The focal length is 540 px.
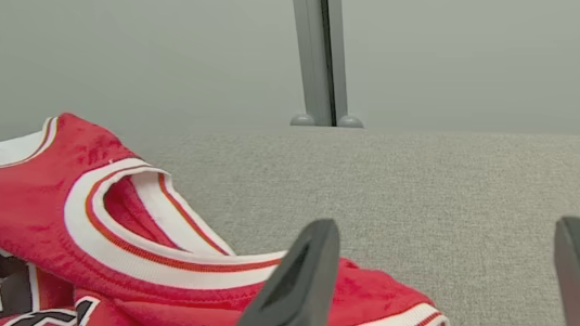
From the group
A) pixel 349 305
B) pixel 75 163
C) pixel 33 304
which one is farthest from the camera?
pixel 75 163

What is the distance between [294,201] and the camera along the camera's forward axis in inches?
14.14

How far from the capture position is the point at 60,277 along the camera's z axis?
0.257 metres

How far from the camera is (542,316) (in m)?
0.239

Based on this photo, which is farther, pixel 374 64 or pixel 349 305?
pixel 374 64

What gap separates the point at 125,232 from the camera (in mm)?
262

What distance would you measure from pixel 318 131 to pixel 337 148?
0.144ft

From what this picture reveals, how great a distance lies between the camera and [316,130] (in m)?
0.475

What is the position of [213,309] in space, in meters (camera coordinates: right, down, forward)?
(-0.030, 0.059, 0.230)

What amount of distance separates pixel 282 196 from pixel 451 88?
19.82 inches

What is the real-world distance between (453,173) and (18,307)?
26.6 centimetres

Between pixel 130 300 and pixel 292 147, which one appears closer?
pixel 130 300

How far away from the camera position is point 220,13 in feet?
2.704

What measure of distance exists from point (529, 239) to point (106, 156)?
0.813 ft

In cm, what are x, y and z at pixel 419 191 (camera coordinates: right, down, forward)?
(8.7, 1.9, 36.2)

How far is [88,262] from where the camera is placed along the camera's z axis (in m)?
0.255

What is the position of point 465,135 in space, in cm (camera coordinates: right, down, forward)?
(15.0, -2.5, 44.8)

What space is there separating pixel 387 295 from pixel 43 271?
16.2 cm

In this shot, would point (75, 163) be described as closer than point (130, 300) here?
No

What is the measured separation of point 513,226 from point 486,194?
1.70 inches

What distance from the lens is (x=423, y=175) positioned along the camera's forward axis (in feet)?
1.251

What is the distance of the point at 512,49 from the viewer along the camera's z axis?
0.735 m

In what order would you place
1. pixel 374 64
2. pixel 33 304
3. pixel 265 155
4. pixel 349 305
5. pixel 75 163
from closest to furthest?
pixel 349 305, pixel 33 304, pixel 75 163, pixel 265 155, pixel 374 64
